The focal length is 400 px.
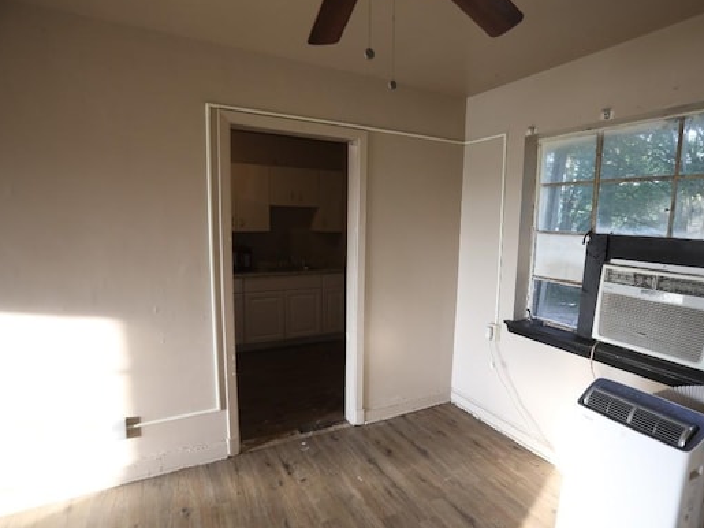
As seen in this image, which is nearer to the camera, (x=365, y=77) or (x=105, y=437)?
(x=105, y=437)

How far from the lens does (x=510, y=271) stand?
2695 mm

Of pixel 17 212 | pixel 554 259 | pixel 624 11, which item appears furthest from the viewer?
pixel 554 259

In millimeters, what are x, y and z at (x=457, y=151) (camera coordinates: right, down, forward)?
(819, -866, 3052)

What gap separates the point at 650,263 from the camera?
1.95 m

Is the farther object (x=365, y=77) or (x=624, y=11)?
(x=365, y=77)

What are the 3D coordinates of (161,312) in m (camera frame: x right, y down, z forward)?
(-1.06, 0.28, 2.36)

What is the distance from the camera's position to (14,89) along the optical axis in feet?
6.62

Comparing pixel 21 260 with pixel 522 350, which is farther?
pixel 522 350

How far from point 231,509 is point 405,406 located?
4.75ft

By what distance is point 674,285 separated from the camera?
1800 millimetres

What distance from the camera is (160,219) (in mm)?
2307

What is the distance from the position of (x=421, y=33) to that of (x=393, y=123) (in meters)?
0.81

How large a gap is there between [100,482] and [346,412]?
4.98 feet

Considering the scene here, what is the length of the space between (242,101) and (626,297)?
2385 mm

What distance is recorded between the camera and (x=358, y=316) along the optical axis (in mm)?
2831

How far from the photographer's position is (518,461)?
2.43 meters

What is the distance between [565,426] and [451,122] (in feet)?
7.34

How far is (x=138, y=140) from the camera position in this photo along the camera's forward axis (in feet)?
7.31

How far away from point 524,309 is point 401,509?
4.89 feet

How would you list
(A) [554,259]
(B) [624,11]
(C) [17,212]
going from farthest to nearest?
1. (A) [554,259]
2. (C) [17,212]
3. (B) [624,11]

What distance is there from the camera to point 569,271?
2.40 meters

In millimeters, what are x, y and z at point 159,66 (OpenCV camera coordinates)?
(-1002, -1036, 2235)
